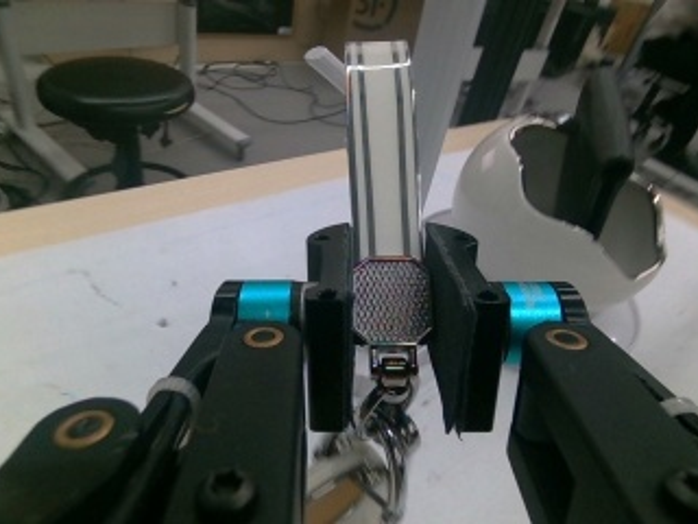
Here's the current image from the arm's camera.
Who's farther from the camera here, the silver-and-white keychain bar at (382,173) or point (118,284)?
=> Point (118,284) is the farther one.
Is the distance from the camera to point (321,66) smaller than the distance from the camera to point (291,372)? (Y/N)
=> N
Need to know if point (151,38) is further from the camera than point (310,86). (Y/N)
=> N
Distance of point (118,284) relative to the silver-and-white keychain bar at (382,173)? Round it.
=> Somewhere around 0.22 m.
